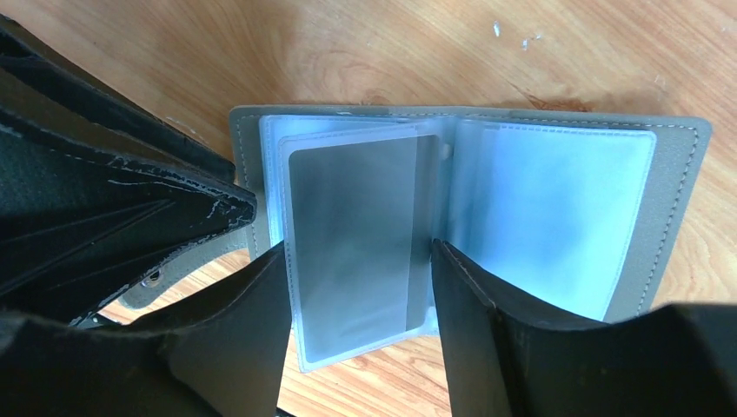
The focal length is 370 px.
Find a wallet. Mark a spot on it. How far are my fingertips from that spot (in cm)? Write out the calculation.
Where the fingertips would meet: at (349, 251), depth ≈ 14.9 cm
Wallet: at (551, 190), depth ≈ 12.3 cm
Forward = object depth − fingertip depth = 12.3 − 14.9 = -2.6 cm
Right of the fingertips ≈ 6.8 cm
Down from the fingertips ≈ -2.3 cm
Distance = √(forward² + right² + down²) = √((-2.6)² + 6.8² + (-2.3)²) = 7.6 cm
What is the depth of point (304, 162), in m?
0.12
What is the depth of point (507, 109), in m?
0.13
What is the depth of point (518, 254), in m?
0.13
